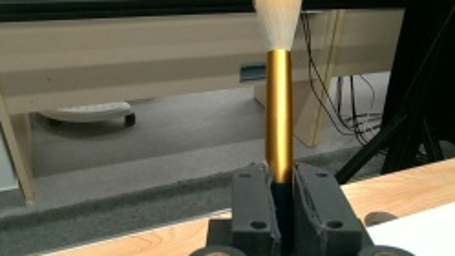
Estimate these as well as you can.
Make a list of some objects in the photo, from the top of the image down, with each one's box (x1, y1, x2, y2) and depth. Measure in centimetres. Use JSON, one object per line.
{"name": "black metal bar", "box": [336, 112, 406, 185], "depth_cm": 146.1}
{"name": "black metal bar", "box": [420, 119, 444, 163], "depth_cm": 145.3}

